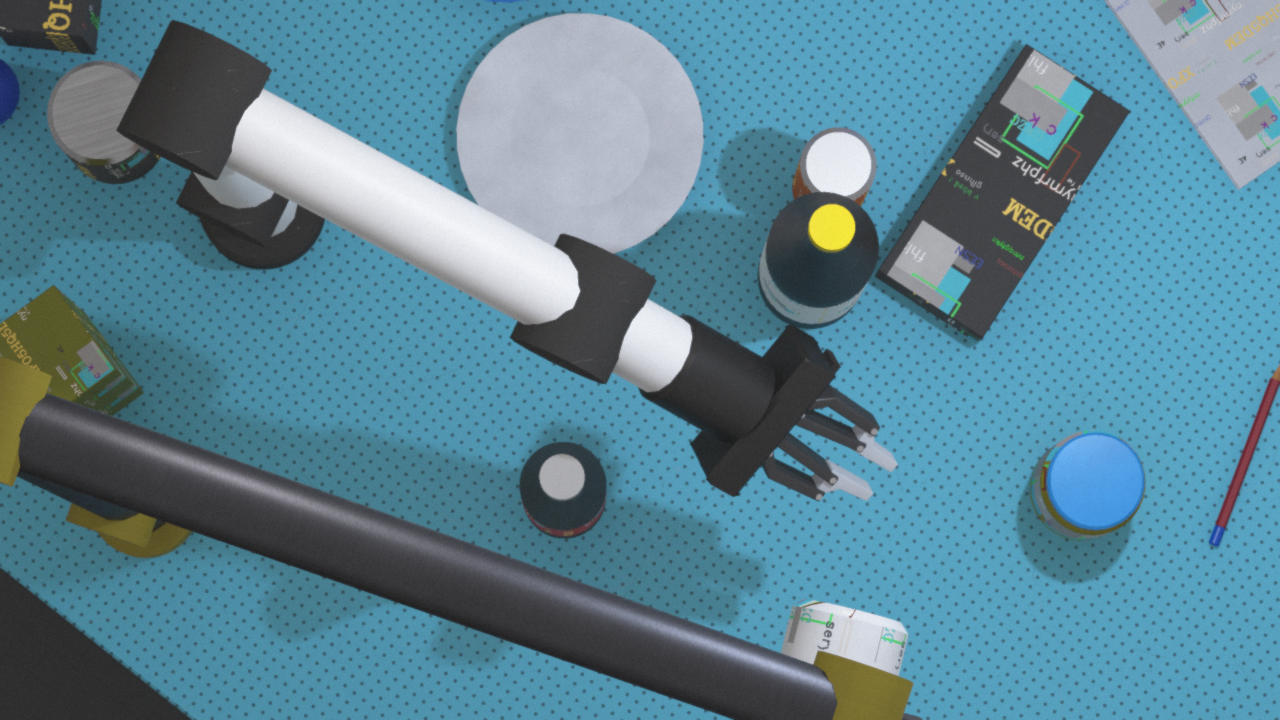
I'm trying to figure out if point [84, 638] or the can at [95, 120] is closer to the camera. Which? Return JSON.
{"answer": "can at [95, 120]"}
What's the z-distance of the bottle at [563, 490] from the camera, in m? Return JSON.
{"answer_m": 3.0}
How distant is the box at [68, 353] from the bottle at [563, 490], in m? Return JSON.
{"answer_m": 0.3}
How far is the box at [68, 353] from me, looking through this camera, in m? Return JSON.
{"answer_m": 3.0}
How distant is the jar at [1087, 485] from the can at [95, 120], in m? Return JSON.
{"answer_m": 0.7}
